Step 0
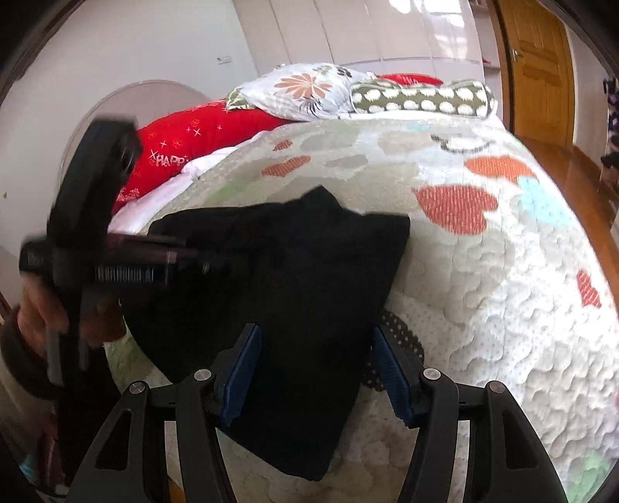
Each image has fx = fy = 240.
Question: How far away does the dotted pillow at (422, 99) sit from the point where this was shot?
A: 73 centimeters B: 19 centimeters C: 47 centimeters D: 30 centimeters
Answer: C

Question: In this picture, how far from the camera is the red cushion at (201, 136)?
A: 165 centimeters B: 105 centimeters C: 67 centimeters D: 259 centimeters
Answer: C

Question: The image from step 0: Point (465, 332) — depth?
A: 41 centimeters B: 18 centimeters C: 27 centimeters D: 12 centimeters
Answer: D

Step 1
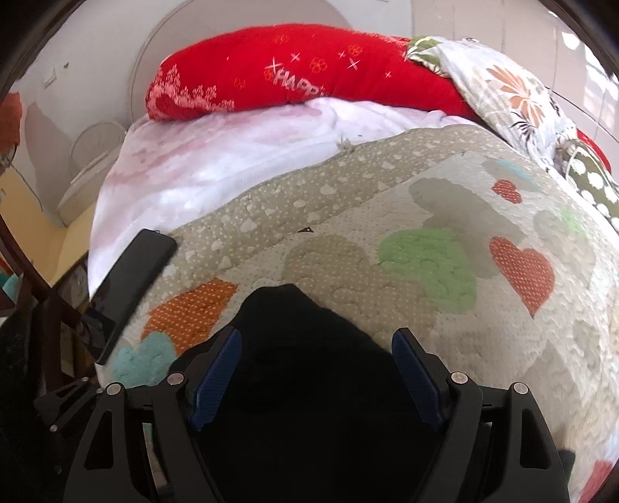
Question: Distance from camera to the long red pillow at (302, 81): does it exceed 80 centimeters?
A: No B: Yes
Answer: A

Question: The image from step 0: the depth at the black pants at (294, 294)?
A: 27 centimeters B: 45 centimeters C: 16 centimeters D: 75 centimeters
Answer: C

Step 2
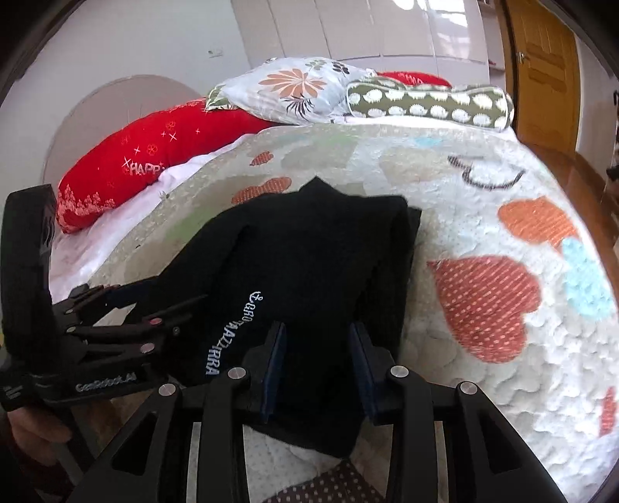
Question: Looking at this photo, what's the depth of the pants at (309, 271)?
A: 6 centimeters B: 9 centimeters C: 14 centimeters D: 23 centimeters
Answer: C

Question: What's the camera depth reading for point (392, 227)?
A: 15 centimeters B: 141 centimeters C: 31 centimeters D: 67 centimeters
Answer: A

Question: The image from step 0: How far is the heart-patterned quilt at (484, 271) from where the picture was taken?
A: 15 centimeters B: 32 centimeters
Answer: A

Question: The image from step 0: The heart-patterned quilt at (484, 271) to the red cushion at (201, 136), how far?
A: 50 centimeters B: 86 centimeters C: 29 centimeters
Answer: B

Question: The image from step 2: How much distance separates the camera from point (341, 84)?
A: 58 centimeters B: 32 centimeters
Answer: A

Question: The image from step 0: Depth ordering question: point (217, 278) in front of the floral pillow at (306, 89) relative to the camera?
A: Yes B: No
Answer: A

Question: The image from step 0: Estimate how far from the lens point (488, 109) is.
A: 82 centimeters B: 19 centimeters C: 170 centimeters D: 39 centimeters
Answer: D

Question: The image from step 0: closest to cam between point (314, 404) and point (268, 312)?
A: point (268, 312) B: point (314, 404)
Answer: B

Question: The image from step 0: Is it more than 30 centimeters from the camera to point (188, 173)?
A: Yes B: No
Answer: A

